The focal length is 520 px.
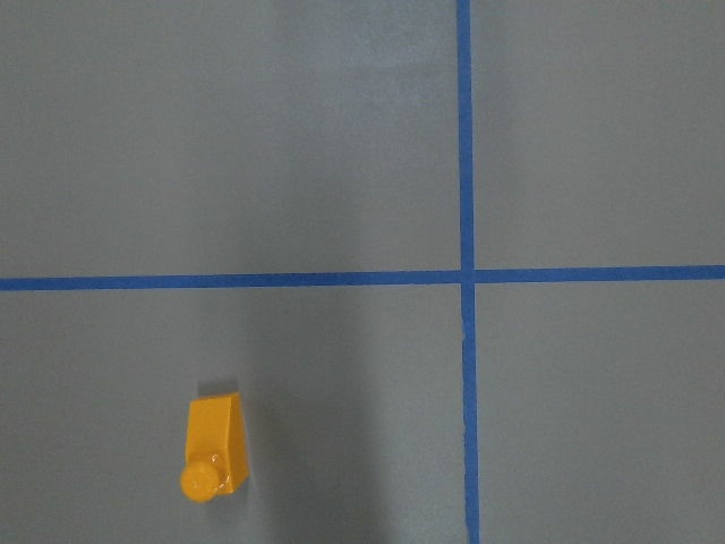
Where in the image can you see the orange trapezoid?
(216, 450)

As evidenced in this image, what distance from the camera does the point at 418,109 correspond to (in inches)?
15.39

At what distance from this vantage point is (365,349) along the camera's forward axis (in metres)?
0.390

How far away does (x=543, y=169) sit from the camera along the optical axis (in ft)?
1.255

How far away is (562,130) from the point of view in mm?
382

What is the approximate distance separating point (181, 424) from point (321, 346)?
12.3 cm

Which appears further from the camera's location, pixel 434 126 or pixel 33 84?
pixel 33 84

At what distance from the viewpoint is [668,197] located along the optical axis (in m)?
0.375

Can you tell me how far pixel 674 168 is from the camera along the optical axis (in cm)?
37.5

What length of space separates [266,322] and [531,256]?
202 mm

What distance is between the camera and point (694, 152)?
37.4 centimetres

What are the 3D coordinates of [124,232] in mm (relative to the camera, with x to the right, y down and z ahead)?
(-186, -29, 407)

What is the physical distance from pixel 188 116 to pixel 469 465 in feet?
1.107

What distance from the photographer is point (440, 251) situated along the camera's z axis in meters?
0.387

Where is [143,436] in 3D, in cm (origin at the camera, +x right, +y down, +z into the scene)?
(-16.9, 12.8, 40.1)

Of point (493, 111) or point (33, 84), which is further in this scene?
point (33, 84)

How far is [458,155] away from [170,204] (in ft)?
0.729
